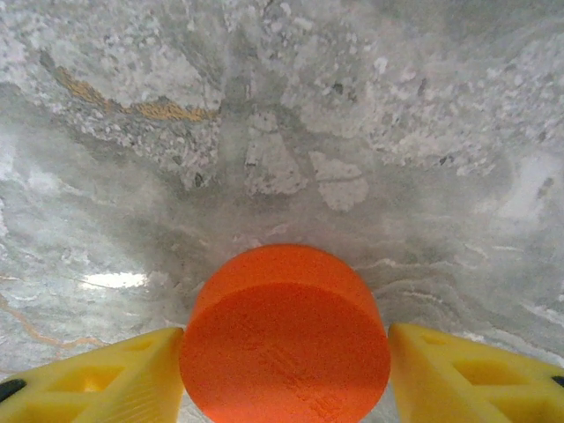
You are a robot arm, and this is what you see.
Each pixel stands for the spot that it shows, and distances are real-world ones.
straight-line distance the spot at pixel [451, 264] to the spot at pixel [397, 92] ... 4.7 cm
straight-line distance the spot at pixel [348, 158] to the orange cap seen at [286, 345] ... 4.6 cm
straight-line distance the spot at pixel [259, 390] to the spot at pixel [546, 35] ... 10.3 cm
